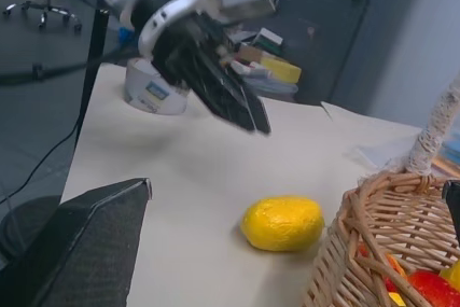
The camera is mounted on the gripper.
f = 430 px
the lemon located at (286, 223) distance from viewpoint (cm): 34
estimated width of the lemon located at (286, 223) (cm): 4
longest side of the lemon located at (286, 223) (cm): 7
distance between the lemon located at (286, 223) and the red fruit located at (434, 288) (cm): 12
